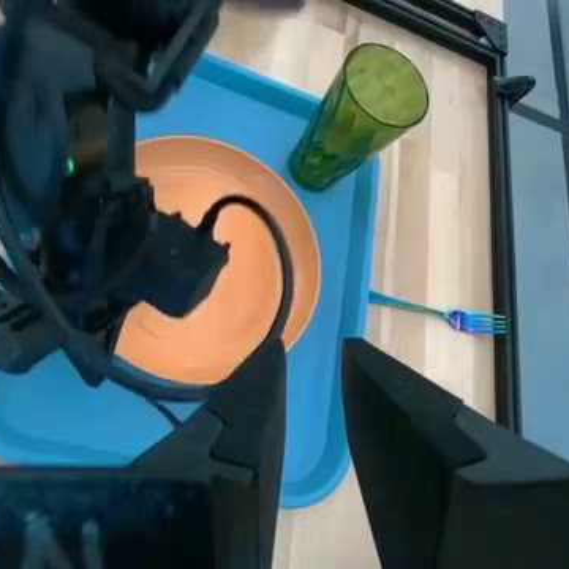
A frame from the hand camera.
Which half, bottom or top, does the cup occupy after the frame is given a three-quarter turn anticlockwise?
Answer:
Bottom
Suppose a hand presses on the camera-view left side of the cup and shoves it sideways; will the cup go away from the gripper or toward the gripper?
Answer:
Away from the gripper
